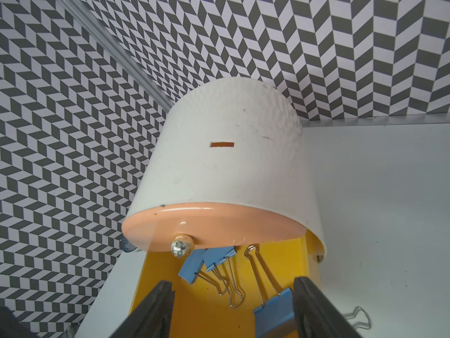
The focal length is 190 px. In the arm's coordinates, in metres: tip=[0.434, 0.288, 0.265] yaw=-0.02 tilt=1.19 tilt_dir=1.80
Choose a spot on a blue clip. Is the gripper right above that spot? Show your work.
Blue clip: at (272, 313)
Where the gripper would land: (316, 315)
Offset right in the picture: about -0.023 m
Offset up in the picture: about -0.003 m
Picture right, in the arm's axes = (cos(yaw), sin(yaw)) = (cos(-0.02), sin(-0.02)) = (1.000, -0.020)
Picture up, in the arm's axes = (-sin(yaw), cos(yaw)) = (0.020, 1.000)
Move = offset right * picture right + offset up * picture up = -0.023 * (1.000, -0.020) + (-0.003) * (0.020, 1.000) = (-0.023, -0.003) m
Goal = tip + move = (0.434, 0.288) + (-0.023, -0.003) = (0.411, 0.285) m
Distance to move = sqrt((-0.023)^2 + (-0.003)^2) = 0.023 m
Lined up (within 0.02 m)? 0.023 >= 0.02, so no
